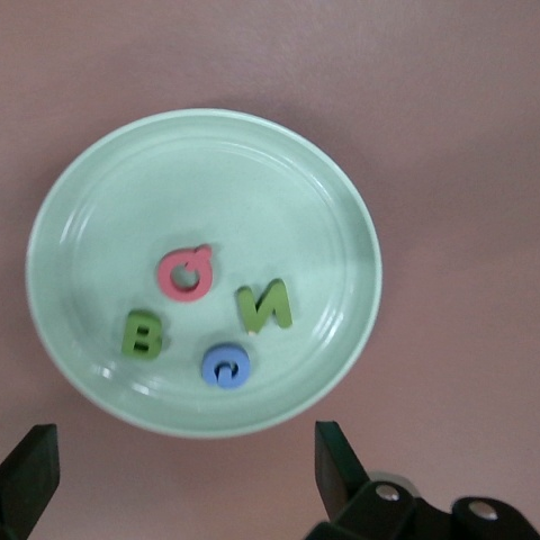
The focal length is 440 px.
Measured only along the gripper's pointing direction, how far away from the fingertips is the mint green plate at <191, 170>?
0.086 m
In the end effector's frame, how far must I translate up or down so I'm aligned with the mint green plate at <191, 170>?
0.106 m up
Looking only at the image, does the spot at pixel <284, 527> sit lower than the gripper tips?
yes
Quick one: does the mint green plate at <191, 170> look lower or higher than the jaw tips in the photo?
higher
